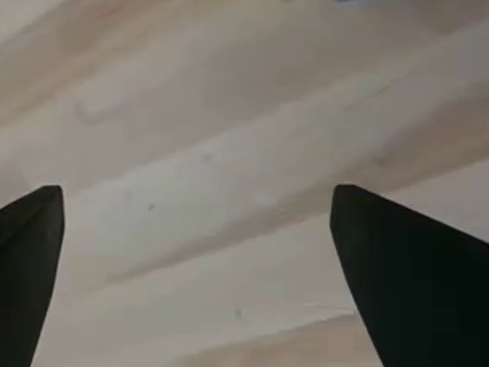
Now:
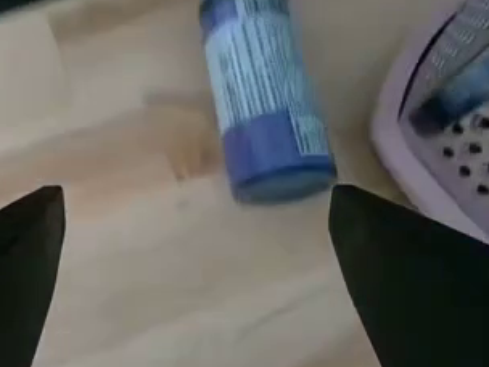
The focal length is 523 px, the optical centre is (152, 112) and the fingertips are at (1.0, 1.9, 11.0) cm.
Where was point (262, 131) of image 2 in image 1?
out of view
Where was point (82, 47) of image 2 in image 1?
out of view
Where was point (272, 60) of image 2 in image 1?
out of view
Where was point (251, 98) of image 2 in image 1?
out of view
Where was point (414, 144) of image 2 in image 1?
out of view
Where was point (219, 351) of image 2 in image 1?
[326, 125]
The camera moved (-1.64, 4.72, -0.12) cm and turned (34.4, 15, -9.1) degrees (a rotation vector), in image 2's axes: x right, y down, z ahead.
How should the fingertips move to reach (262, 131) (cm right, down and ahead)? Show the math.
Same point in image 1: out of view, so can't triangulate
Depth by eye ≈ 16.0 cm
Right of the camera = (x − centre x) × depth ÷ focal length = (262 − 152) × 16.0 ÷ 523 = 3.4 cm
Down from the camera = (y − centre y) × depth ÷ focal length = (131 − 112) × 16.0 ÷ 523 = 0.6 cm
From the fingertips = (right, down, depth) − fingertips = (3.4, 0.6, 16.0) − (1.0, 1.9, 11.0) = (2.4, -1.3, 5.0) cm
If I closed now, would that point be between the fingertips? no
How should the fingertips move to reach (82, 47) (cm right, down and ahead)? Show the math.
Same point in image 1: out of view, so can't triangulate
Depth by eye ≈ 21.7 cm
Right of the camera = (x − centre x) × depth ÷ focal length = (82 − 152) × 21.7 ÷ 523 = -2.9 cm
Down from the camera = (y − centre y) × depth ÷ focal length = (47 − 112) × 21.7 ÷ 523 = -2.7 cm
From the fingertips = (right, down, depth) − fingertips = (-2.9, -2.7, 21.7) − (1.0, 1.9, 11.0) = (-3.9, -4.6, 10.7) cm
If I closed now, would that point be between the fingertips? no
